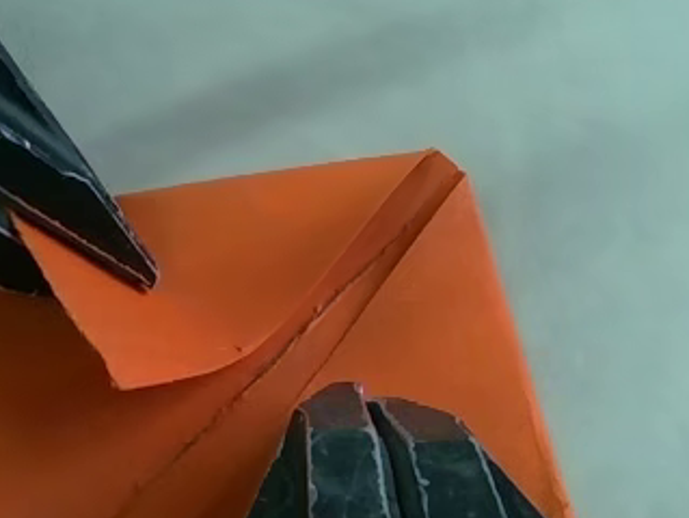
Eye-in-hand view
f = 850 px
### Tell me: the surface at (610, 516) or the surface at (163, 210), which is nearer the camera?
the surface at (610, 516)

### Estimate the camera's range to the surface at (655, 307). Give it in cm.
approximately 11.8cm

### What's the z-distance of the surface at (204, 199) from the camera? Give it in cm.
approximately 12.7cm

